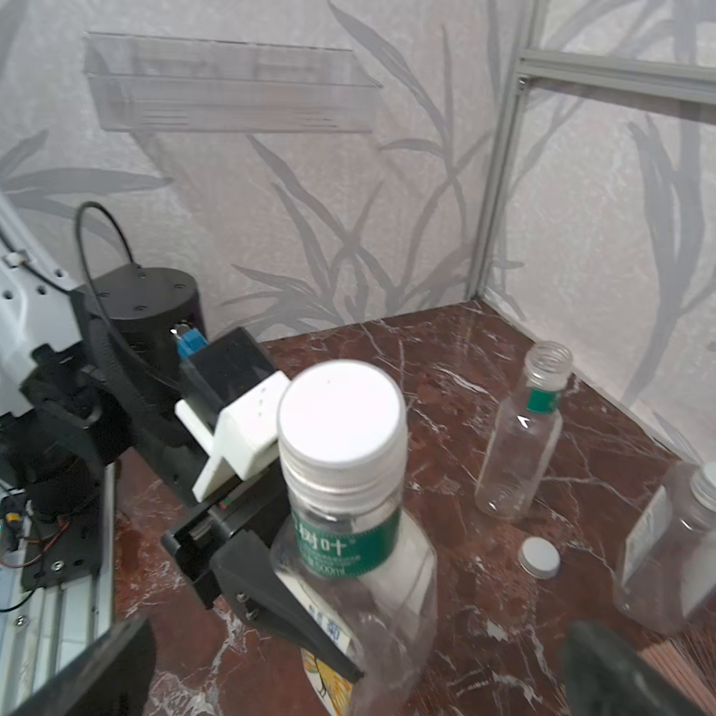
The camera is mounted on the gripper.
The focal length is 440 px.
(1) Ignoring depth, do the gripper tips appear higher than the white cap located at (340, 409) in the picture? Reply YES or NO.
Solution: NO
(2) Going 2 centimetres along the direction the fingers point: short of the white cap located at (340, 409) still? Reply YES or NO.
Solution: YES
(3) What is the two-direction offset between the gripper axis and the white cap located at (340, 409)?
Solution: 0.5 centimetres to the left and 2.4 centimetres up
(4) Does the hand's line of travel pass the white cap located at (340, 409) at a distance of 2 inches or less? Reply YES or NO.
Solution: YES
